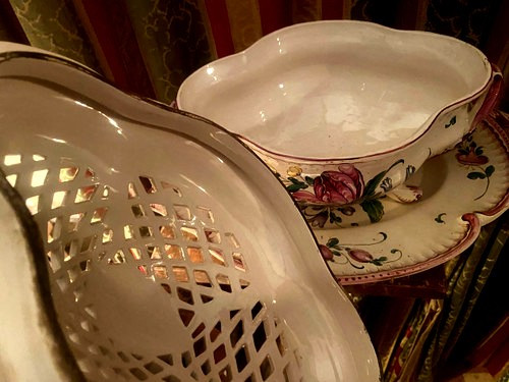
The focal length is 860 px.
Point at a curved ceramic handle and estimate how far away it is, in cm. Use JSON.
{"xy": [490, 98], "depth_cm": 67.3}
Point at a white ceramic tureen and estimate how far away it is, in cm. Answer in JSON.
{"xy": [345, 103], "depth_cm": 77.5}
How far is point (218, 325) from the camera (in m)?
0.608
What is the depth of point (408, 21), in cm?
80.2
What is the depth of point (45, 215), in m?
0.547
